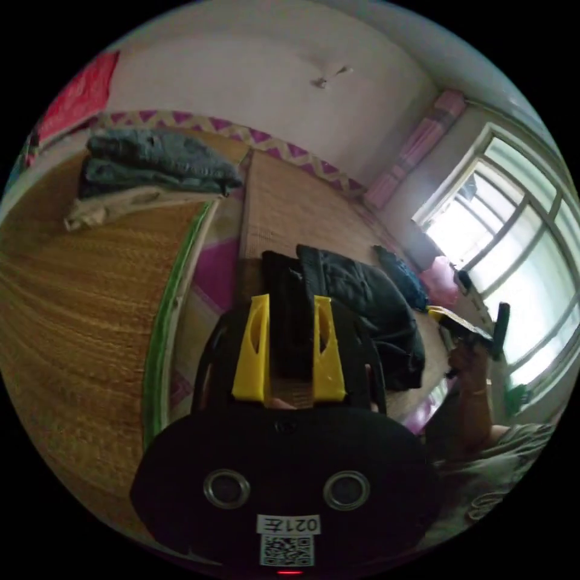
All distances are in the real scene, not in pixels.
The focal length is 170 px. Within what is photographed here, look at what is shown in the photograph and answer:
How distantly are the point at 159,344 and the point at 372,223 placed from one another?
1960mm

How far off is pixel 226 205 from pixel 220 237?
0.173m

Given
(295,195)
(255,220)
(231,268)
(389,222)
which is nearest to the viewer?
(231,268)

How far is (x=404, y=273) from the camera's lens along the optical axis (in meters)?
0.802

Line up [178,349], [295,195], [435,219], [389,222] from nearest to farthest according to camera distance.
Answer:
[178,349] < [295,195] < [435,219] < [389,222]

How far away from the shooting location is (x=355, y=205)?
5.838 feet

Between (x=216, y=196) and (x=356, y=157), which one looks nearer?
(x=216, y=196)

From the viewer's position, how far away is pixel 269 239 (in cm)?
46.5

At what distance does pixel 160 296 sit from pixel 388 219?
8.032 feet

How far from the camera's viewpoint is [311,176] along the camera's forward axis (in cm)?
164.6

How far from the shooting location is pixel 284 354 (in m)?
0.277

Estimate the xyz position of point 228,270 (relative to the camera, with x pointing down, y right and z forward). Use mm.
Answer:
(-52, -135, 349)

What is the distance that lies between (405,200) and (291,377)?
2.411 m

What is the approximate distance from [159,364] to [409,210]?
2453 millimetres

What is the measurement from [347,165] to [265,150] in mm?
1088

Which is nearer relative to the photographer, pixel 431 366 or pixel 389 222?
pixel 431 366

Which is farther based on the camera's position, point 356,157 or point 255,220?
point 356,157

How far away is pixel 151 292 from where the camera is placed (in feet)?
0.703

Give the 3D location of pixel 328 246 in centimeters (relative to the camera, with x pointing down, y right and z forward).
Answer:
(-19.0, 14.3, 64.3)

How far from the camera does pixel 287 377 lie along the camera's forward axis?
262 mm

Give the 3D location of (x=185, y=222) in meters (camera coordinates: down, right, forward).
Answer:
(-0.166, -0.243, 0.325)

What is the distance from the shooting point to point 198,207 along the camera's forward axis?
376 mm

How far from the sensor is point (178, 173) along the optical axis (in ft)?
0.999
